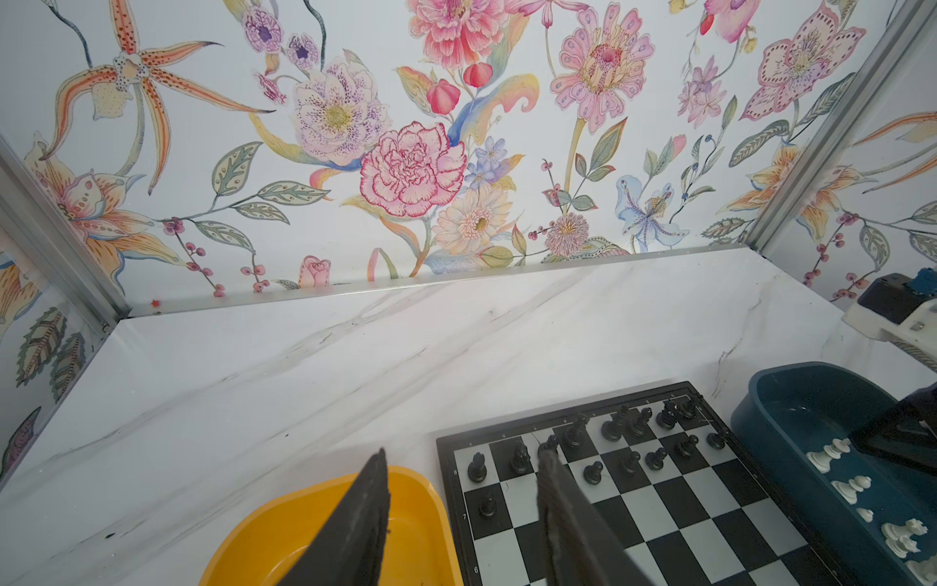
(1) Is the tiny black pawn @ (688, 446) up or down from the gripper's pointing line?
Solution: down
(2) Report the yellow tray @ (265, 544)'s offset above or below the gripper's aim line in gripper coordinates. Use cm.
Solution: 18.4 down
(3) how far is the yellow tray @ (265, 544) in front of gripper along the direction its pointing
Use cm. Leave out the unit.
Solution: 7.9
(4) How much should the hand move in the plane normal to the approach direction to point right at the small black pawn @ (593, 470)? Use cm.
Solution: 12.4 to the right and 19.6 down
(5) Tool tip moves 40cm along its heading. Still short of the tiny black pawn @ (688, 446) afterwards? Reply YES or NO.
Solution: NO
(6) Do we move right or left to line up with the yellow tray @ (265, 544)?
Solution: left
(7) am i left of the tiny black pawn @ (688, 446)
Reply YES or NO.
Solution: YES
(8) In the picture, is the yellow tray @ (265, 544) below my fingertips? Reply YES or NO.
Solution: YES
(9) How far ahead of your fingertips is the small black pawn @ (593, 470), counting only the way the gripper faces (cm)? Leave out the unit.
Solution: 13.9
